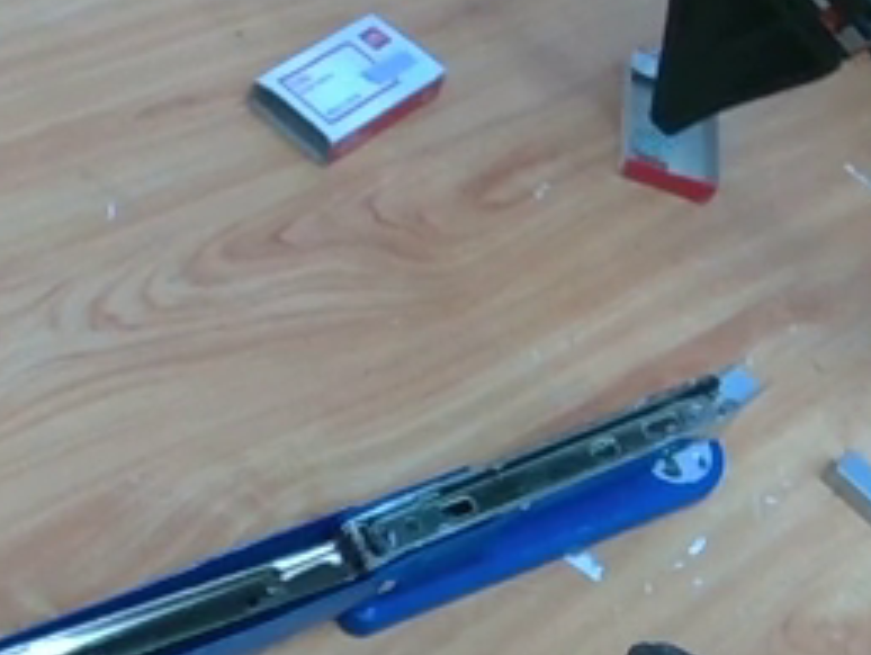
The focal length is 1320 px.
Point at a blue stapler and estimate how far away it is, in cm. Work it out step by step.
Pixel: (366, 568)
Opposite edges: (302, 523), (337, 621)
Size in the image = √((337 - 302)² + (621 - 523)²) = 104 px
Actual size ≈ 3.0 cm
Depth = focal length · actual size / size in the image = 1320 · 3.0 / 104 = 38.1 cm
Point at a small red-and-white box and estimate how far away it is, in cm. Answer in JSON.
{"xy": [366, 79], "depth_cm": 48.6}
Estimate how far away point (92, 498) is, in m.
0.381
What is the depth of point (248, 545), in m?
0.384
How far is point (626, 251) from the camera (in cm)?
48.7
